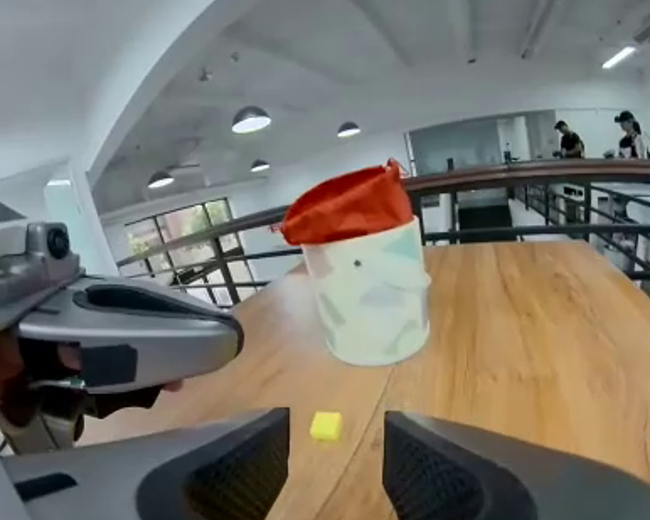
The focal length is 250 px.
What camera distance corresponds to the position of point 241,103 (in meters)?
5.075

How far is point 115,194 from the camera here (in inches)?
190.80

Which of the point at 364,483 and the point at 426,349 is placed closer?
the point at 364,483

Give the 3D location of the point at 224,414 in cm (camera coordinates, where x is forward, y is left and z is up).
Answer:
(32.1, 15.1, -22.6)

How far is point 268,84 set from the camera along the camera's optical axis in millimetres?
4676

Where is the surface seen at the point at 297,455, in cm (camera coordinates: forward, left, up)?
(23.6, 3.3, -21.9)

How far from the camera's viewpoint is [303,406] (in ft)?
1.017

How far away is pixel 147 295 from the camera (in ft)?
0.442

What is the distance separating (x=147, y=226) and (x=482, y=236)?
7.370m

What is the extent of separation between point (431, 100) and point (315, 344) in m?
6.964

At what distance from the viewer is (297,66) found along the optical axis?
427.1cm

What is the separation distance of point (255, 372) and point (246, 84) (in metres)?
5.559

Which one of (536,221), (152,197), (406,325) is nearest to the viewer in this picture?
(406,325)

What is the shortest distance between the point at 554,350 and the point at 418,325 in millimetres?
209

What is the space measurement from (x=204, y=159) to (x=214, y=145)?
53.0 cm

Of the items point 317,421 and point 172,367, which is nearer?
point 172,367

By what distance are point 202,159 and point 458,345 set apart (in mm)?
7276

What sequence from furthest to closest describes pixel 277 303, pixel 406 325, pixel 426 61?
pixel 426 61, pixel 277 303, pixel 406 325

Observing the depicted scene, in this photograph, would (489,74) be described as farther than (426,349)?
Yes

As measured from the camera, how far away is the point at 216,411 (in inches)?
13.01

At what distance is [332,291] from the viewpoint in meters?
0.341

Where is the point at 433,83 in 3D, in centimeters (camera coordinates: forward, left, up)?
(518.6, -249.5, 423.7)

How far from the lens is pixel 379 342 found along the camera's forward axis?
337 millimetres
